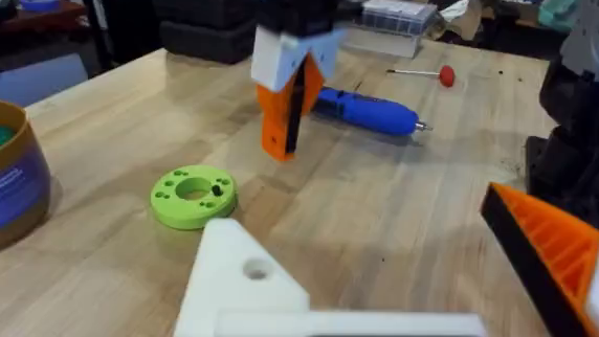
Estimate the depth separation of pixel (32, 61) relative to pixel (23, 309).
111.3 cm
What's the depth to pixel (344, 323)?
9.9 cm
From where this photo was taken, how far away is pixel (582, 249)?
15.3 cm
Please give distance of pixel (32, 61) from pixel (23, 309).
143.4 cm
Assess if pixel (79, 205) is at a larger distance from the camera than pixel (1, 185). (yes/no)
Yes
